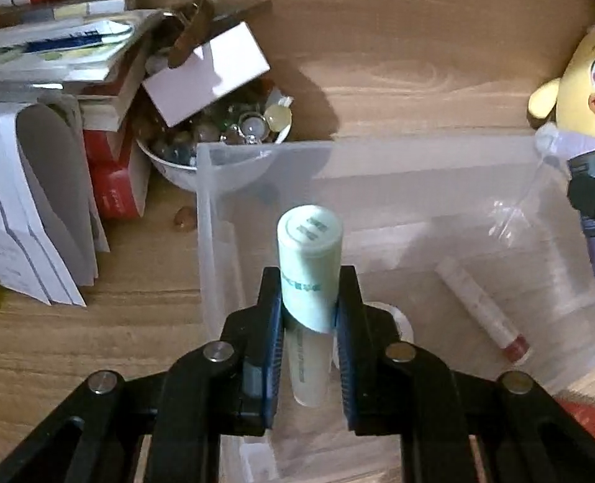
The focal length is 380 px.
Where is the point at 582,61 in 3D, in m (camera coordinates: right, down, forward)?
(0.279, -0.163, 0.262)

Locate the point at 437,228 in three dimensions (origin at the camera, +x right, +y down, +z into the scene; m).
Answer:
(0.104, -0.008, 0.270)

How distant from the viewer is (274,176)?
0.211 meters

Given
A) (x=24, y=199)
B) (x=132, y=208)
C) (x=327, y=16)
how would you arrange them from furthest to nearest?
(x=327, y=16), (x=132, y=208), (x=24, y=199)

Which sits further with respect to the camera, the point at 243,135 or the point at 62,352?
the point at 243,135

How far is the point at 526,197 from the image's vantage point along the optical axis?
277mm

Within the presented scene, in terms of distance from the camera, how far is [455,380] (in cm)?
7.5

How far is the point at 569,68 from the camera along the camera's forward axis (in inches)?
11.39

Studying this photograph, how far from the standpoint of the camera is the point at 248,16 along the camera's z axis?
246mm

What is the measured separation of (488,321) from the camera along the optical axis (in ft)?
0.674

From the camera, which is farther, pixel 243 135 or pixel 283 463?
pixel 243 135

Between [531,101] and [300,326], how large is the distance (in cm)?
38.2

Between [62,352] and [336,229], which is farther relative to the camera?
[62,352]

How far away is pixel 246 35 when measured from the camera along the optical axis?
0.197 metres

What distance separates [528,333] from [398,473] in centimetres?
12.6

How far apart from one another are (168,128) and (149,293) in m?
0.103

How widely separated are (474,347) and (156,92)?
24.6 centimetres

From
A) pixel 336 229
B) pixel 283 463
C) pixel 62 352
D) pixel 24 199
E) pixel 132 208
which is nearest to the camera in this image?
pixel 336 229

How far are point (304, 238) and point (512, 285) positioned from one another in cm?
21.1

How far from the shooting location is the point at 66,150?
16.5cm

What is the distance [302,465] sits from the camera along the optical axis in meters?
0.164

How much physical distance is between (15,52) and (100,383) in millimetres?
169

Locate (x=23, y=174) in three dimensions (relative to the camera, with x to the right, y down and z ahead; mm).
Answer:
(-114, -23, 127)
